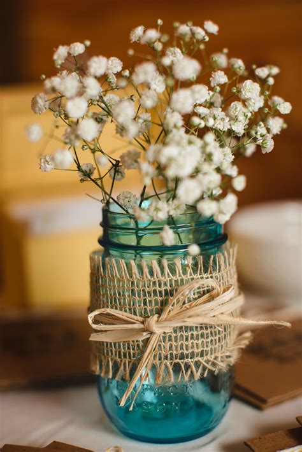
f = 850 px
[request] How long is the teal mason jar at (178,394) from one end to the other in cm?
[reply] 12.7 centimeters.
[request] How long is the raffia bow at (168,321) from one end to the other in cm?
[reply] 10.9 centimeters.
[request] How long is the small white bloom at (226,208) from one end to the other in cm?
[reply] 1.7 centimeters.
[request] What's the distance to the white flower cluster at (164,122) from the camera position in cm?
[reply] 45.3 centimeters.
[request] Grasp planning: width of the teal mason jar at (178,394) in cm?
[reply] 7.5 centimeters.
